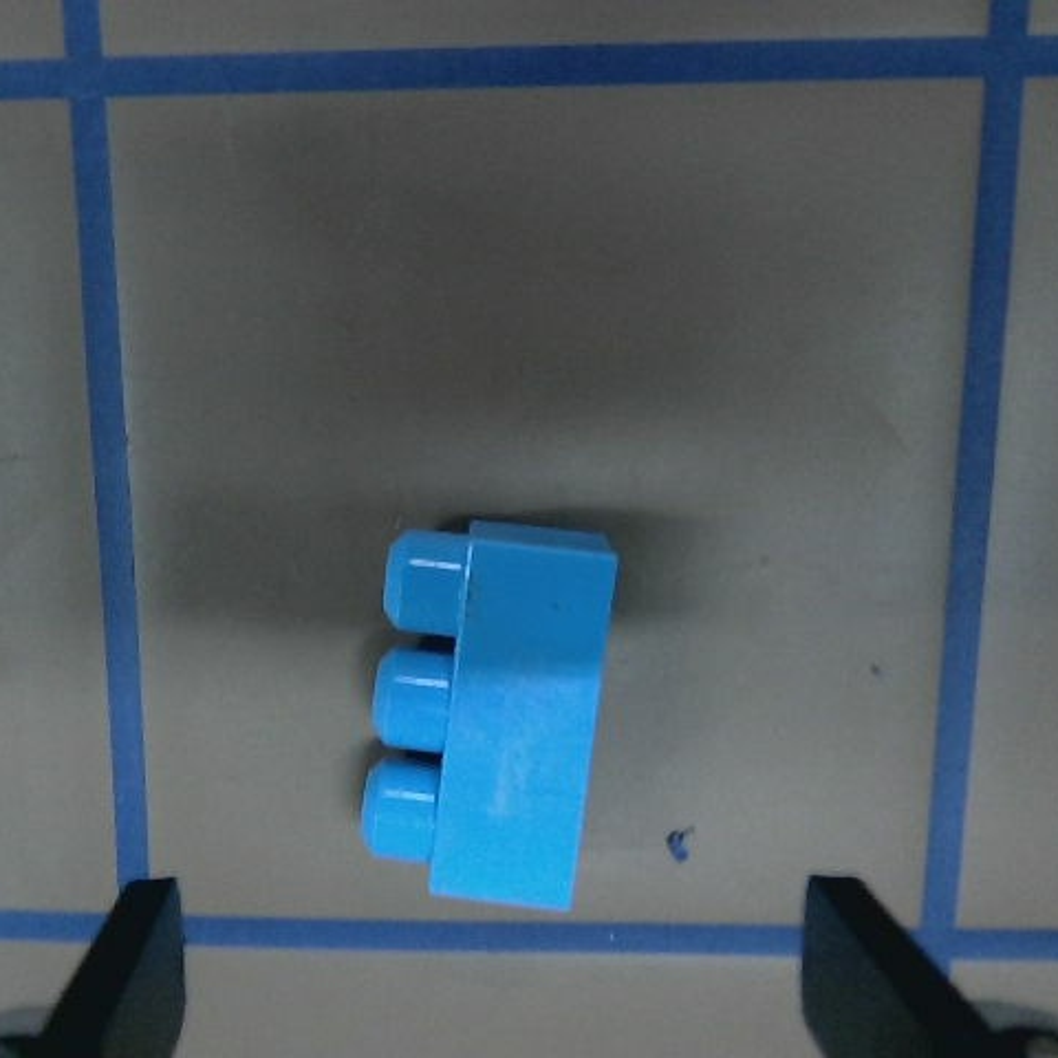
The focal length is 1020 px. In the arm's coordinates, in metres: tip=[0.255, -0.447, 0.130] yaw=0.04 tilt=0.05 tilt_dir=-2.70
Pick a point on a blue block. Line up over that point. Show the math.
Blue block: at (488, 810)
Going straight down, the gripper lands at: (494, 708)
Offset right in the image ~ -0.002 m
Offset up in the image ~ -0.028 m
Image right, in the arm's axes = (cos(yaw), sin(yaw)) = (cos(0.04), sin(0.04)) = (0.999, 0.040)
Image up, in the arm's axes = (-sin(yaw), cos(yaw)) = (-0.040, 0.999)
Move = offset right * image right + offset up * image up = -0.002 * (0.999, 0.040) + (-0.028) * (-0.040, 0.999) = (-0.001, -0.028) m
Goal = tip + move = (0.255, -0.447) + (-0.001, -0.028) = (0.254, -0.475) m
Distance to move = sqrt((-0.001)**2 + (-0.028)**2) = 0.028 m
Already lined up (within 0.02 m)? 0.028 >= 0.02, so no
